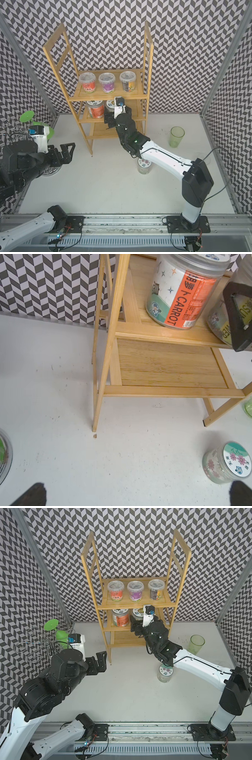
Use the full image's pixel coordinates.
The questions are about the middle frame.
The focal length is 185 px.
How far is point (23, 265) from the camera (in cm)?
50.7
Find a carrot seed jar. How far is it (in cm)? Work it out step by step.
Location: (181, 287)
Edge pixels: (156, 272), (214, 289)
Apparent span = √((214 - 156)² + (289 - 272)²) = 60 px
Physical span ≈ 7.2 cm
Distance = focal length · physical span / apparent span = 185 · 7.2 / 60 = 22.2 cm
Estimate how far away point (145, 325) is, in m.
0.25
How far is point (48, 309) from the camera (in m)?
0.61
